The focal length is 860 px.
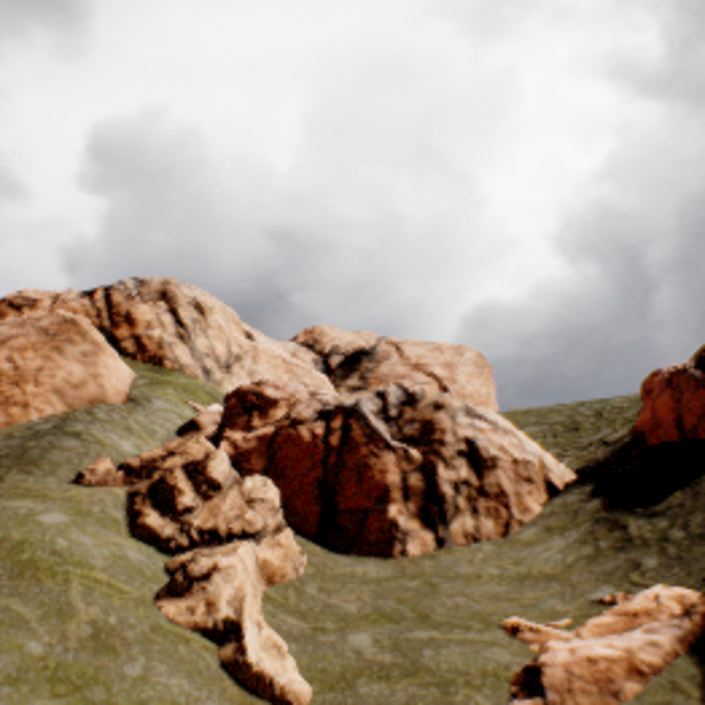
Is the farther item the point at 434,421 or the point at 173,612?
the point at 434,421

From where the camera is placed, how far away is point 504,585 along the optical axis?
78.2 feet

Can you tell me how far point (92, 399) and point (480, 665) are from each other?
21223 mm

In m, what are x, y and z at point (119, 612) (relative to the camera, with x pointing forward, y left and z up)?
(18.36, 5.11, -5.67)

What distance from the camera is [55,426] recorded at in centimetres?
2973

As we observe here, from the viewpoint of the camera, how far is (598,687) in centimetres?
1653

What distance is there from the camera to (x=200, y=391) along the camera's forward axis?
1862 inches

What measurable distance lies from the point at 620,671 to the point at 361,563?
1022 cm

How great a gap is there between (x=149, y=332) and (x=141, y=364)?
328 centimetres

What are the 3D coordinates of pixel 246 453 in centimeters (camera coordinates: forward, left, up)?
(3003, 384, -361)

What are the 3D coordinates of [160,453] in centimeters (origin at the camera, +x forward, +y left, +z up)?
(2610, 600, -316)

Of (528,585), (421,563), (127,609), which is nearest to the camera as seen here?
(127,609)

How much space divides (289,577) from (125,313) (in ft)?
125

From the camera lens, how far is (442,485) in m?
28.1

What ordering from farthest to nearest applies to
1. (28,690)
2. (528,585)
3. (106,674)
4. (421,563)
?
1. (421,563)
2. (528,585)
3. (106,674)
4. (28,690)

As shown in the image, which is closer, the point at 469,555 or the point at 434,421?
the point at 469,555

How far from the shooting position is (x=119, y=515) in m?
23.0

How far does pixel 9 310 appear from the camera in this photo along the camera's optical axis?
60.1 meters

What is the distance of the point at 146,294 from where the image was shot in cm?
6158

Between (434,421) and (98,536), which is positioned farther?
(434,421)

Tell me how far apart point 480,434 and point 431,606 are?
344 inches

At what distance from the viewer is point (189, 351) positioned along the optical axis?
57.5 metres

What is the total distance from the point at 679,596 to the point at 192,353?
42.0 meters
